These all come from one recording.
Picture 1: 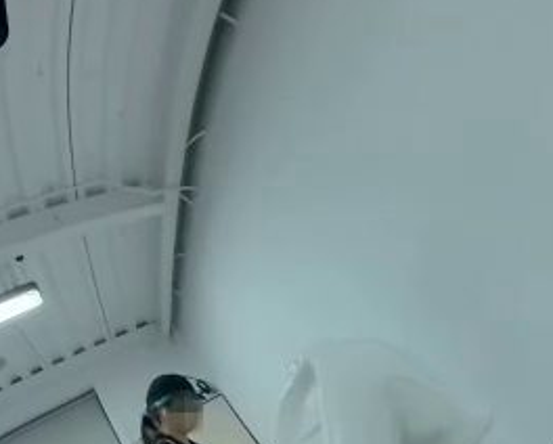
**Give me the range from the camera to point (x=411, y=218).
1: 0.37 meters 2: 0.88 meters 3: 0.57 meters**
2

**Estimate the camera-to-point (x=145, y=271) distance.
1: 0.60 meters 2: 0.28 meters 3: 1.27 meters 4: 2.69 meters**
4

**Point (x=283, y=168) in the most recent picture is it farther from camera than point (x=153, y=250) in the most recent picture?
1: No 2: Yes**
1

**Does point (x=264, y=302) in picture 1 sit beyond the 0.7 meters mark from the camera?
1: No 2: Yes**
2

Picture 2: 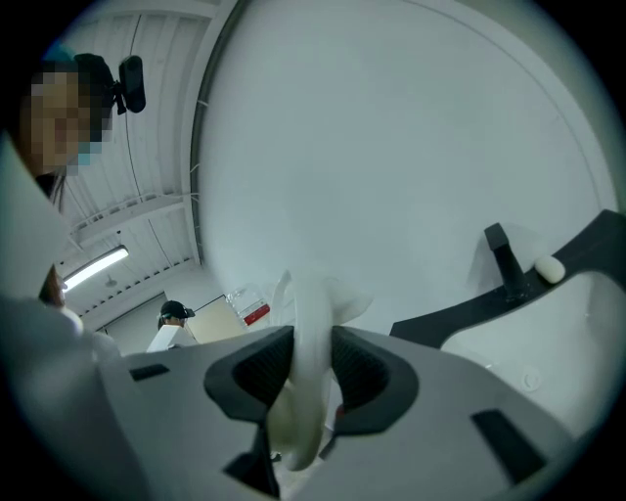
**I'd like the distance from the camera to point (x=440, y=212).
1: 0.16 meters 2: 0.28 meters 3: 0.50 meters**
2

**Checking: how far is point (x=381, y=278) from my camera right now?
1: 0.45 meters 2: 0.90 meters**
1

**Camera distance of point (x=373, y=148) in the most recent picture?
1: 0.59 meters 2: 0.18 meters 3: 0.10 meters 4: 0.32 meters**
4

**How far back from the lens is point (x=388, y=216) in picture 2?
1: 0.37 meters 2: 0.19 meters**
1

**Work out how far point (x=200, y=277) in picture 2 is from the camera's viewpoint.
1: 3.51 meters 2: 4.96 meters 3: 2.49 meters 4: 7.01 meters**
3

